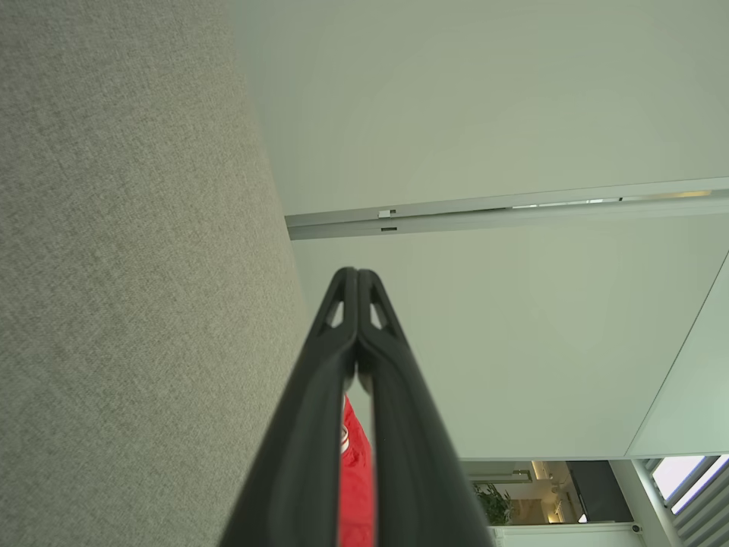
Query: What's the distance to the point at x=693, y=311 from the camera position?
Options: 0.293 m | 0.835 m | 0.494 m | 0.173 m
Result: 0.835 m
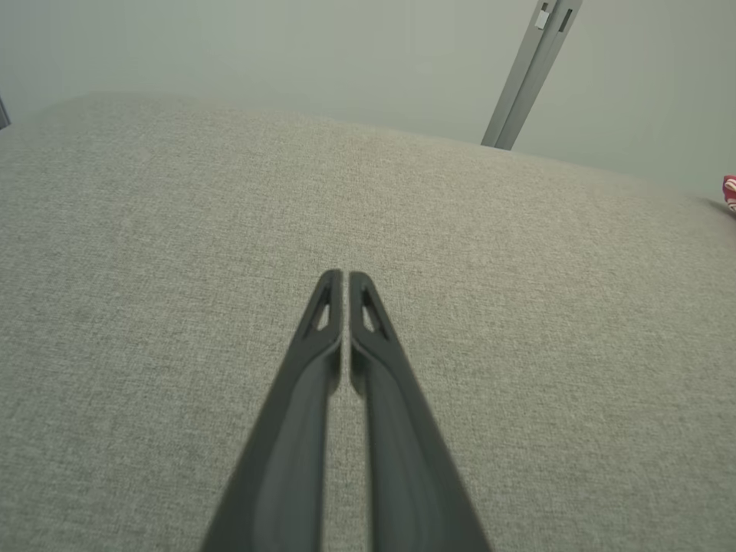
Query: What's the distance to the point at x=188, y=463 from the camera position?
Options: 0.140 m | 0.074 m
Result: 0.140 m
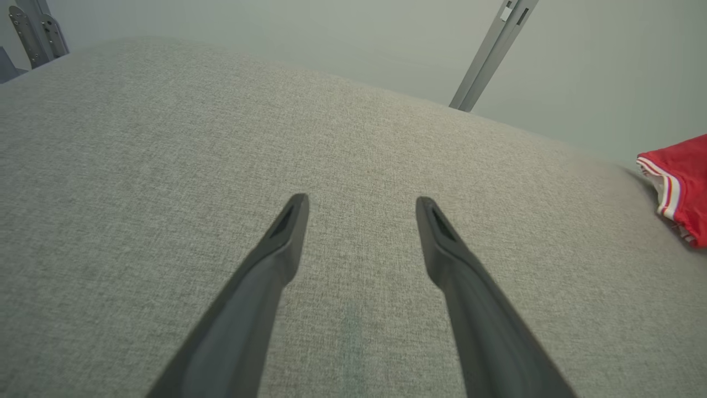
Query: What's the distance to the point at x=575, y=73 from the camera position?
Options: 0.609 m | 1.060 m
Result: 0.609 m
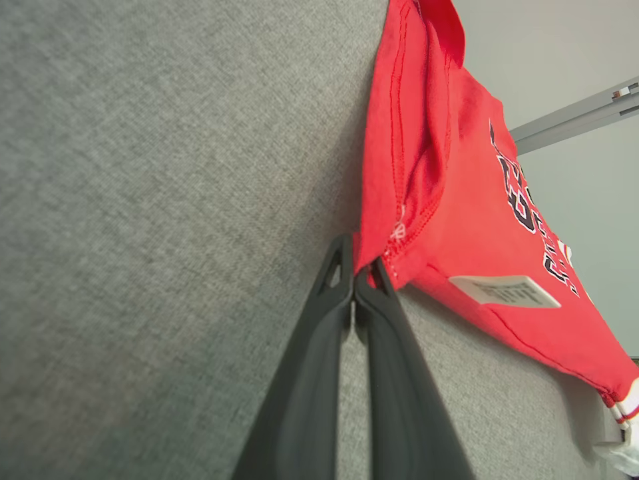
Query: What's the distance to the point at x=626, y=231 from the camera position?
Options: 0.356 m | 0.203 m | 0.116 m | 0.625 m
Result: 0.625 m
